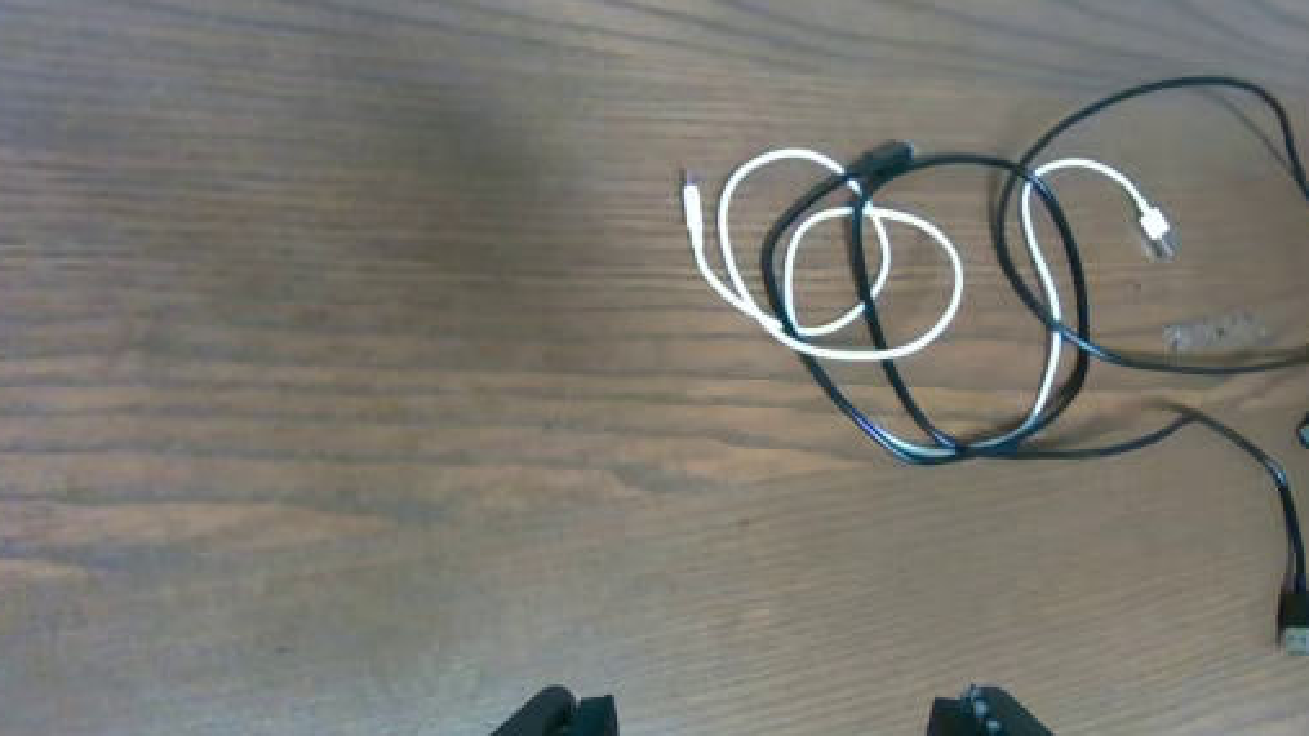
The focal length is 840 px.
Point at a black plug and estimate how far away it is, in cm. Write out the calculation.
Location: (1299, 610)
Edges: (1297, 582), (1297, 654)
Size in the image = 654 - 582 = 72 px
True size ≈ 3.8 cm
Depth = focal length * true size / size in the image = 840 * 3.8 / 72 = 44.3 cm
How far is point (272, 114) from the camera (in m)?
0.302
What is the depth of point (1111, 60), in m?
0.486
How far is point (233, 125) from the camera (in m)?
0.296
